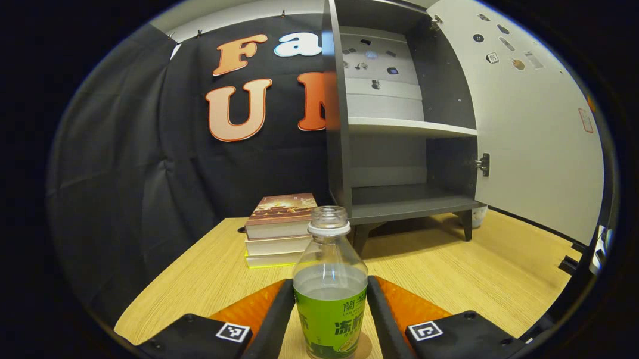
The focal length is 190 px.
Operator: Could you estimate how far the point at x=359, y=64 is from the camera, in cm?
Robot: 59.2 centimetres
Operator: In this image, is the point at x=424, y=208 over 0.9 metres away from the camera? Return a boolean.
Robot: false
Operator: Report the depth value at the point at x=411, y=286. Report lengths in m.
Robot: 0.284 metres
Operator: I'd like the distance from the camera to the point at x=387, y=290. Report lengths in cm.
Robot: 10.3 centimetres
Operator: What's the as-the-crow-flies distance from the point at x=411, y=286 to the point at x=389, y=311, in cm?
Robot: 29.1 centimetres
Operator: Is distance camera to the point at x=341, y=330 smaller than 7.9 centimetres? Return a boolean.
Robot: false
